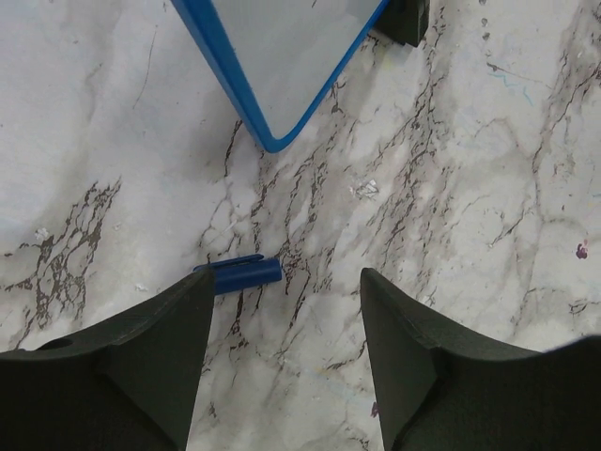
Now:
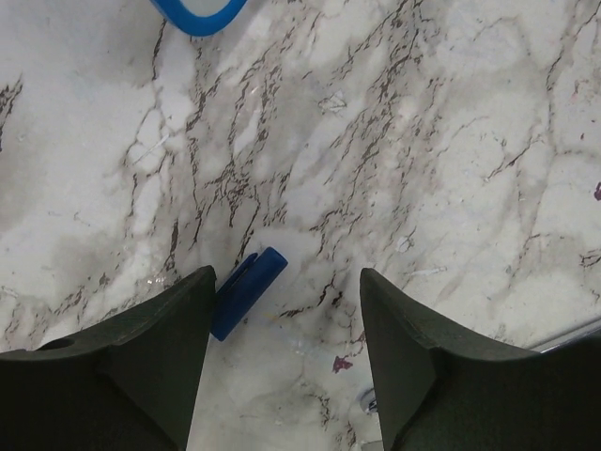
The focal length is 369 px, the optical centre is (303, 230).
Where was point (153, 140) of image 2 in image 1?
[224, 225]
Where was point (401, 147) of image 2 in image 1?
[422, 223]
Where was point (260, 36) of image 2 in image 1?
[310, 139]
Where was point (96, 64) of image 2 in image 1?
[180, 166]
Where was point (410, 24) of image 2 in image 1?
[426, 126]
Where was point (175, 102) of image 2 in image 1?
[242, 194]
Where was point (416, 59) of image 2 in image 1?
[431, 153]
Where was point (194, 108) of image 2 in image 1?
[257, 198]
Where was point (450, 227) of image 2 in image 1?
[463, 286]
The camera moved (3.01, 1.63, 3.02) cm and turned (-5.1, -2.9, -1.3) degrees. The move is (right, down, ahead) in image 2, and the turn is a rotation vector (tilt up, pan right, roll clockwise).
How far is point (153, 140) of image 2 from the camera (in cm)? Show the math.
In image 1: (224, 225)
Lens distortion: small
With the camera's turn undone = (224, 225) rotated by (5.1, 2.9, 1.3) degrees = (243, 191)
Parallax in x = 243 - 153 = 90 px
Pixels from centre = 243 - 303 = -60 px
Depth = (focal length · move right - pixels from centre · move ahead) / parallax = (369 · 3.01 - (-60) · 3.02) / 90 = (1110.69 - (-181.2)) / 90 = 1291.89 / 90 = 14.4 cm
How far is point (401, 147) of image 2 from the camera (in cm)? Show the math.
In image 1: (422, 223)
Lens distortion: small
With the camera's turn undone = (422, 223) rotated by (5.1, 2.9, 1.3) degrees = (444, 193)
Parallax in y = 193 - 147 = 46 px
Pixels from centre = 193 - 230 = -37 px
Depth = (focal length · move down - pixels from centre · move ahead) / parallax = (369 · 1.63 - (-37) · 3.02) / 46 = (601.47 - (-111.74)) / 46 = 713.21 / 46 = 15.5 cm
